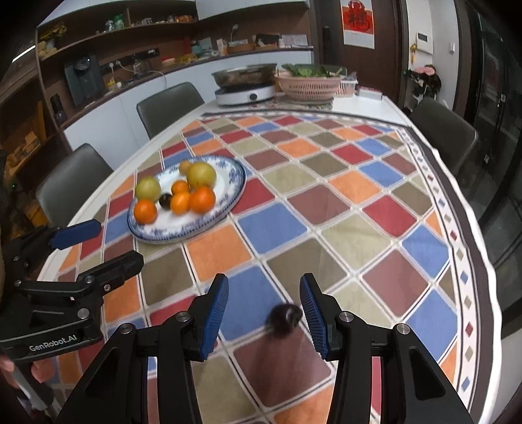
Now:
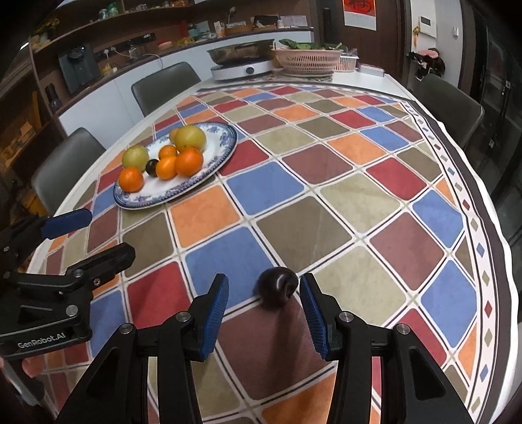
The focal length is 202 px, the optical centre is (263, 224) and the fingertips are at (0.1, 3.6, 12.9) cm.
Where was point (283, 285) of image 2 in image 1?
[291, 318]
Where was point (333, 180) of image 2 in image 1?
[332, 221]
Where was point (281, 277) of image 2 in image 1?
[289, 311]
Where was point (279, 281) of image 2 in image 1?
[287, 315]
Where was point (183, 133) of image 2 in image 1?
[195, 170]
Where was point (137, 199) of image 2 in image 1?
[153, 232]
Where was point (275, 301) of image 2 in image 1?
[284, 330]
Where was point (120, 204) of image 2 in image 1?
[135, 234]
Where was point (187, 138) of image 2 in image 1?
[199, 175]
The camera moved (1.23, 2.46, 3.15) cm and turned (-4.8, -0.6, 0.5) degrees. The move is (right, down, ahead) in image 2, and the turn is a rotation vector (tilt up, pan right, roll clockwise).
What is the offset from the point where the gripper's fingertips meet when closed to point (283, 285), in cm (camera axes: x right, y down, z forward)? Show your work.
In image 1: (291, 318)
Lens distortion: too large to triangulate
Estimated depth ≈ 13.1 cm
Right of the camera = (x - centre x) * depth / focal length = (283 - 263) * 13.1 / 202 = 1.3 cm
Down from the camera = (y - centre y) * depth / focal length = (285 - 224) * 13.1 / 202 = 4.0 cm
Offset = (right, down, depth) - fingertips = (1.3, 4.0, 13.1) - (0.1, 3.6, 12.9) = (1.2, 0.4, 0.2) cm
If I closed now, would that point be between the fingertips? yes
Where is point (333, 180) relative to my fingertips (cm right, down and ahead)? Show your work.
In image 1: (332, 221)
Lens distortion: too large to triangulate
Estimated depth ≈ 21.5 cm
Right of the camera ≈ 7.8 cm
Down from the camera ≈ -5.0 cm
Offset = (right, down, depth) - fingertips = (7.8, -5.0, 21.5) - (0.1, 3.6, 12.9) = (7.7, -8.6, 8.6) cm
If I closed now, would that point be between the fingertips? no
